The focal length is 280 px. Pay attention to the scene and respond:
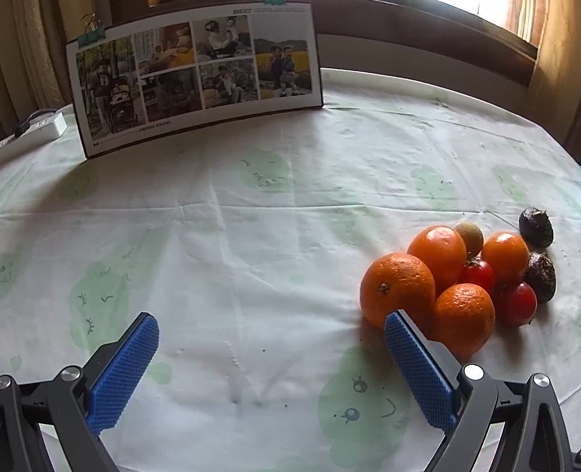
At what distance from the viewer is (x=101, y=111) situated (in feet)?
0.758

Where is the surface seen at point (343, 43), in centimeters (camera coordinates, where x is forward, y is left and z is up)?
(57.8, -14.3, 48.3)

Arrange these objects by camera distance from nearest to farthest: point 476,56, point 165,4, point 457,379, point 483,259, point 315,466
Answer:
point 457,379, point 315,466, point 483,259, point 165,4, point 476,56

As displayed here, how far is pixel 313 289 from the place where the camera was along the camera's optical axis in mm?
155

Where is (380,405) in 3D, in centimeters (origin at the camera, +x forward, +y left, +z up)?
(11.0, -4.4, -8.0)

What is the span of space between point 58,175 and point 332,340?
1.042 ft

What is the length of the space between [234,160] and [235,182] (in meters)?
0.034

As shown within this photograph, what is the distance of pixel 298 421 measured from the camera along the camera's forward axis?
0.106m

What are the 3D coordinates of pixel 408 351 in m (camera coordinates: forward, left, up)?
(0.091, -0.044, -0.042)

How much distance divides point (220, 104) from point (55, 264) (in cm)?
23.3

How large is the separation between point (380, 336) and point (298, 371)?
0.047 m

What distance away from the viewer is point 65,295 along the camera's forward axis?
0.137 meters

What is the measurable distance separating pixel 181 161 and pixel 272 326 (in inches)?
7.02

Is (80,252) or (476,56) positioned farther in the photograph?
(476,56)

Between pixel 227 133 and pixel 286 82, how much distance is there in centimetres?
9.9

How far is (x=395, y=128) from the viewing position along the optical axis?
300 mm

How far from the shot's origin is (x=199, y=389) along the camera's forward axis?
0.370 feet

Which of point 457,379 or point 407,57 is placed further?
point 407,57

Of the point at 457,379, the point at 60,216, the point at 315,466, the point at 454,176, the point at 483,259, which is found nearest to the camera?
the point at 457,379

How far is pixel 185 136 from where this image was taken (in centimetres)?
27.4

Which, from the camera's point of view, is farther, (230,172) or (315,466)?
(230,172)

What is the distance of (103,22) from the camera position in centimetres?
44.2

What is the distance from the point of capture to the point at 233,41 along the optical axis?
25.2cm
